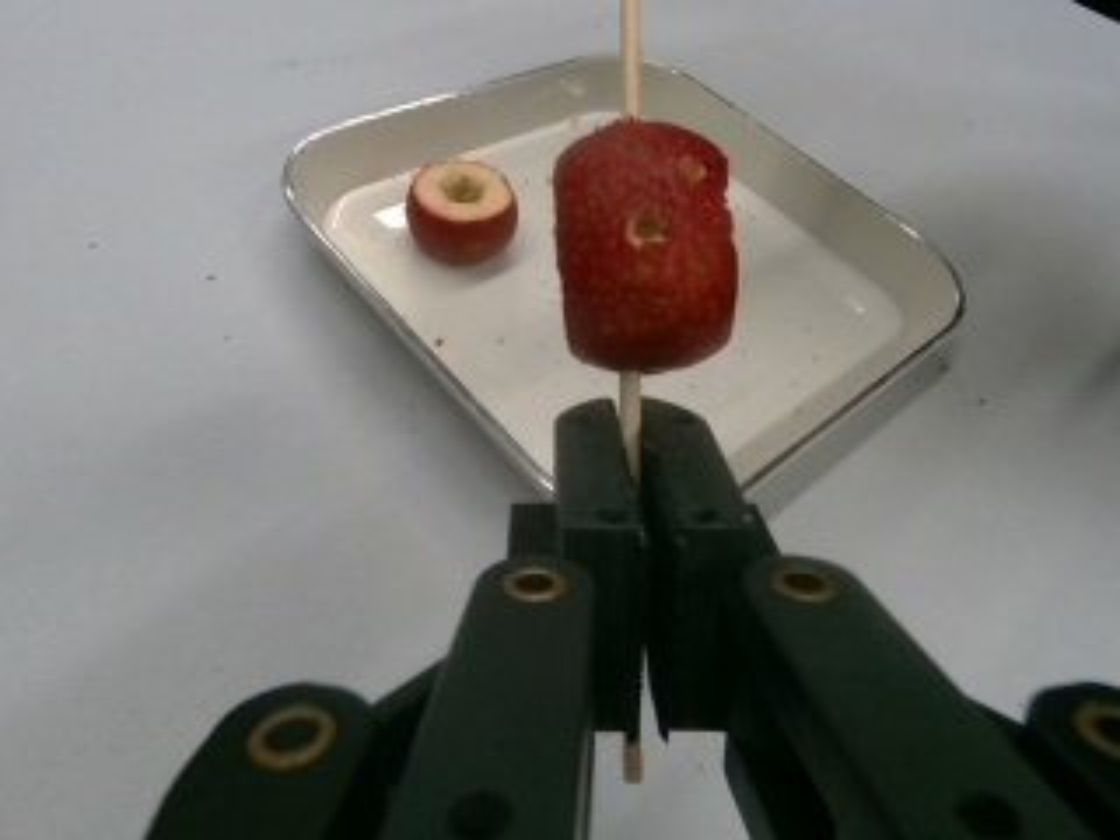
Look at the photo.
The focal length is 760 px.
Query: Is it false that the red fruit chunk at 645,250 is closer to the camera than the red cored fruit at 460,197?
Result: no
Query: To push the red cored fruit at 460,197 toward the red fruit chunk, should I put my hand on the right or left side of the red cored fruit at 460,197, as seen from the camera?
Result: left
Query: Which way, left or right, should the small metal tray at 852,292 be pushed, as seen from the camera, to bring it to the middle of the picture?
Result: left
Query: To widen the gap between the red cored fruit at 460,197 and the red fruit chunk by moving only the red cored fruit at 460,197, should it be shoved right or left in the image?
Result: left
